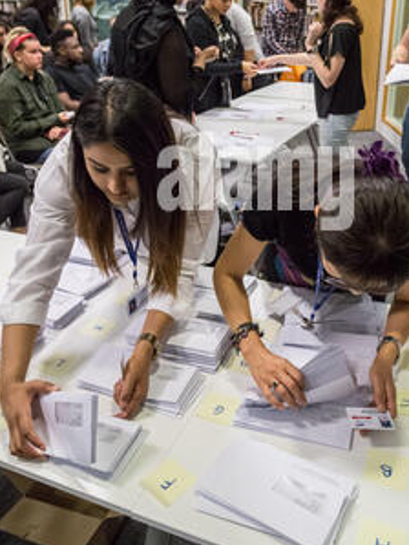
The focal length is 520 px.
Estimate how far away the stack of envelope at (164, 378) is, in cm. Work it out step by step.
Edge pixels: (88, 361), (194, 395)
Physical size ≈ 25.0 cm
Apparent size = sqrt((194 - 88)^2 + (395 - 361)^2) = 111 px
Distance from the camera = focal length * physical size / apparent size = 520 * 25.0 / 111 = 117.1 cm
